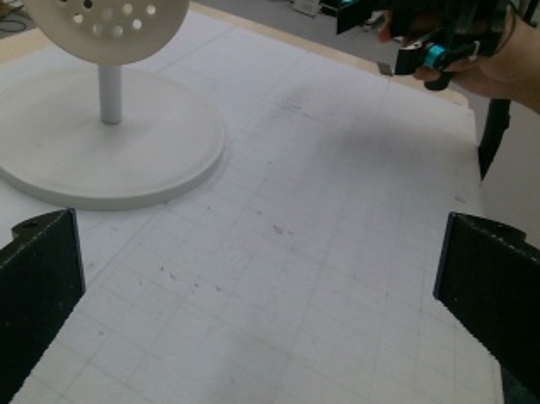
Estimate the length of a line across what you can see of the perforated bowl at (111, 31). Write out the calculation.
Physical size ≈ 8.4 cm
Opposite edges: (43, 32), (176, 32)
Apparent size = 176 - 43 = 133 px
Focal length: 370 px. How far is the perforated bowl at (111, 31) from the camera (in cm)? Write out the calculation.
Distance = focal length * physical size / apparent size = 370 * 8.4 / 133 = 23.4 cm
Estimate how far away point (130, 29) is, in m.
0.245
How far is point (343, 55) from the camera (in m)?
0.639
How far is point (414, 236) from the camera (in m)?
0.311
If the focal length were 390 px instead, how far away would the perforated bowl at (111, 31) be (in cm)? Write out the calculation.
Distance = focal length * physical size / apparent size = 390 * 8.4 / 133 = 24.6 cm
